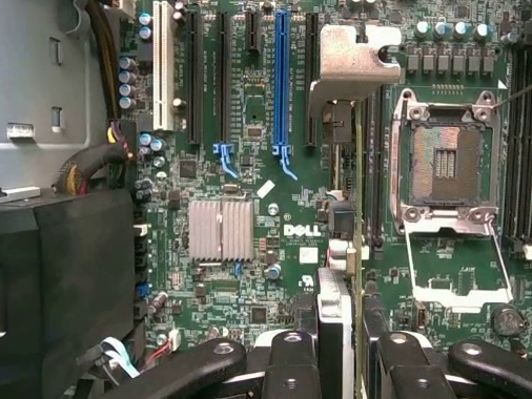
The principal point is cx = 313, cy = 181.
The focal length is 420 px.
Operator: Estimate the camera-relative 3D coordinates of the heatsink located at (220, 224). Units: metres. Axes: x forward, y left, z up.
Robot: (0.293, 0.066, -0.030)
